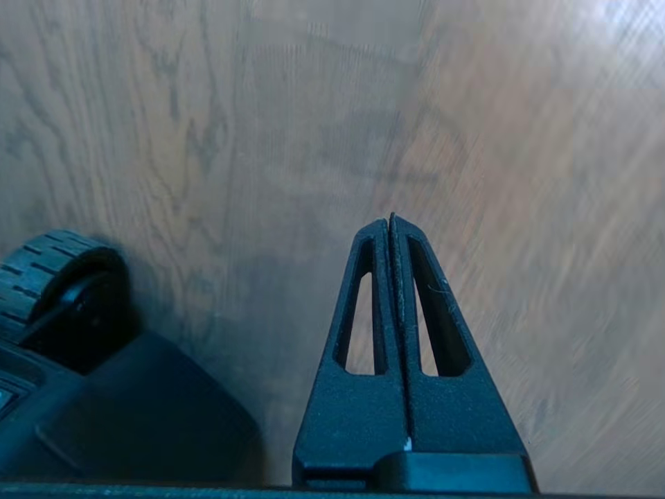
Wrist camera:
the surface at [147, 399] camera range (millimetres): 417
distance camera to the surface at [186, 222] (millimetres): 455
viewer distance to the surface at [461, 283] (millimetres): 398
depth at the surface at [183, 39] (millimetres): 366
range to the surface at [379, 177] (millimetres): 374
depth of the surface at [370, 97] (millimetres): 345
spatial distance the surface at [186, 222] to the surface at [482, 204] (millimetres): 287
the surface at [482, 204] camera distance (millimetres): 358
